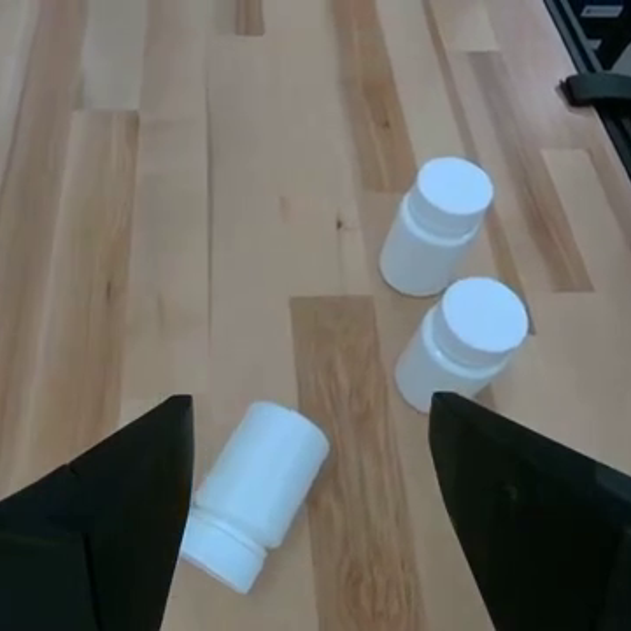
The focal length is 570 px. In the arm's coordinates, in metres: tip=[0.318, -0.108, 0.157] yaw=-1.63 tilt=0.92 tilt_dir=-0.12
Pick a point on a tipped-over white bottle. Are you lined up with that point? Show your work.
Tipped-over white bottle: at (256, 484)
Spot straight below the gripper: (266, 551)
Gap right in the picture ≈ -0.004 m
Gap up in the picture ≈ 0.024 m
Picture right, in the arm's axes = (cos(yaw), sin(yaw)) = (cos(-1.63), sin(-1.63)) = (-0.059, -0.998)
Picture up, in the arm's axes = (-sin(yaw), cos(yaw)) = (0.998, -0.059)
Move = gap right × picture right + gap up × picture up = -0.004 × (-0.059, -0.998) + 0.024 × (0.998, -0.059) = (0.024, 0.003) m
Target = tip + move = (0.318, -0.108) + (0.024, 0.003) = (0.342, -0.105) m
Distance to move = √(0.024² + 0.003²) = 0.024 m
Lined up (within 0.02 m)? 0.024 ≥ 0.02, so no
